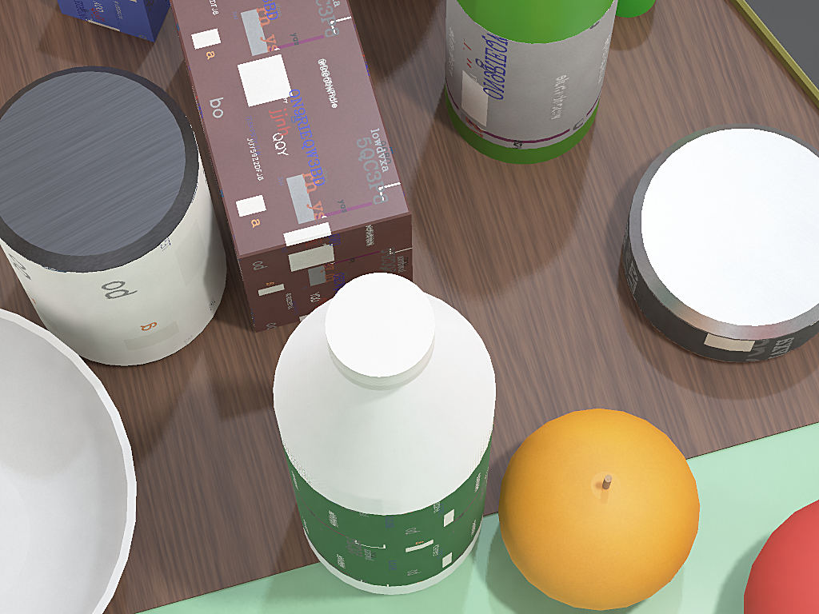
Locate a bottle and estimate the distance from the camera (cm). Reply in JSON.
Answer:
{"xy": [387, 433], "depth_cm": 60.0}

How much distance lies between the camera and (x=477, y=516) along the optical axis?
0.718m

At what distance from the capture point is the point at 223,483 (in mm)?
768

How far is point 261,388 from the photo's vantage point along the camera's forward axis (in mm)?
780

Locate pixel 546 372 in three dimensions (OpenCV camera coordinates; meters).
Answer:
(0.051, 0.024, 0.781)

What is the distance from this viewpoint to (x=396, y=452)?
605 mm

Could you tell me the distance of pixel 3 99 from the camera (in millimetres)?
819

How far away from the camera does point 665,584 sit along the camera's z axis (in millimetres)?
721

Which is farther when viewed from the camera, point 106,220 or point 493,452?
point 493,452

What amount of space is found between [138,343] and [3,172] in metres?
0.095

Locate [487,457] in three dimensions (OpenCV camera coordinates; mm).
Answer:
(25, 48, 664)

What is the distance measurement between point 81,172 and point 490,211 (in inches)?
7.05

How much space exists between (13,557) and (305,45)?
212 mm

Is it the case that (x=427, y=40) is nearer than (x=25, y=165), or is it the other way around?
(x=25, y=165)

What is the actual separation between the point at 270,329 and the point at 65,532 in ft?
0.352

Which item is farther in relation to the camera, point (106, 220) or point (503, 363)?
point (503, 363)

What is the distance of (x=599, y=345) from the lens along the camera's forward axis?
0.784 metres

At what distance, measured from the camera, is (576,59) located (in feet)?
2.397
